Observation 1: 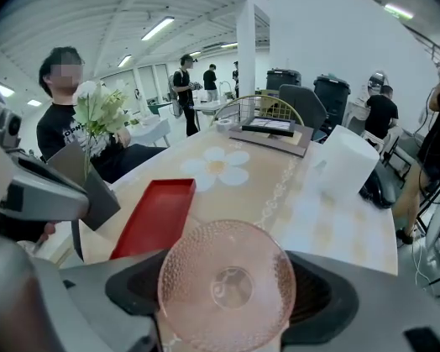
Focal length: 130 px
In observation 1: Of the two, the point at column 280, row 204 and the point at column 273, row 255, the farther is the point at column 280, row 204.
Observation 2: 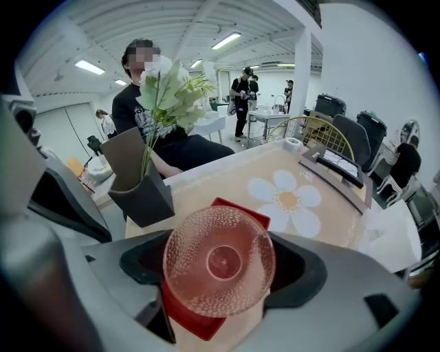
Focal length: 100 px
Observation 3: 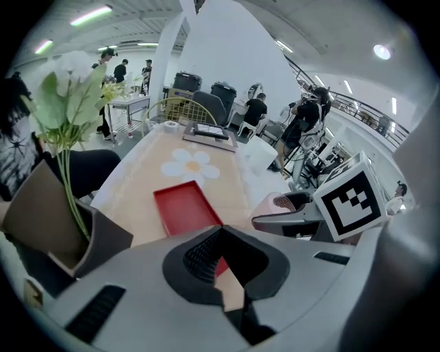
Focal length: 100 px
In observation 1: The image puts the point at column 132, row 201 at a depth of twenty-five centimetres.
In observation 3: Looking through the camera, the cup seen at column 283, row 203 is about nineteen centimetres away.
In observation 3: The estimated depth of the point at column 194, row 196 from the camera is twenty-four centimetres.
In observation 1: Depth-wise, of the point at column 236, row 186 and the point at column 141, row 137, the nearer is the point at column 236, row 186.
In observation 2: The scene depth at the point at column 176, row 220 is eighteen centimetres.
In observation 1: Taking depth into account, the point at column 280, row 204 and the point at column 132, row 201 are thirty centimetres apart.
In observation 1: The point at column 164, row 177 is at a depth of twenty-nine centimetres.
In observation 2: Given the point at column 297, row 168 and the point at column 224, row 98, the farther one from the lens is the point at column 224, row 98.
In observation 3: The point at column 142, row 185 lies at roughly twenty-one centimetres from the camera.
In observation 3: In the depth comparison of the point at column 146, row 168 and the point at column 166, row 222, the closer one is the point at column 166, row 222.
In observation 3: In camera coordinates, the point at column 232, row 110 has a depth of two hundred sixty-one centimetres.
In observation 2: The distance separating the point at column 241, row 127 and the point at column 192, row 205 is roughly two hundred forty centimetres.
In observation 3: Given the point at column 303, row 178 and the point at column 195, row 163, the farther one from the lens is the point at column 303, row 178.
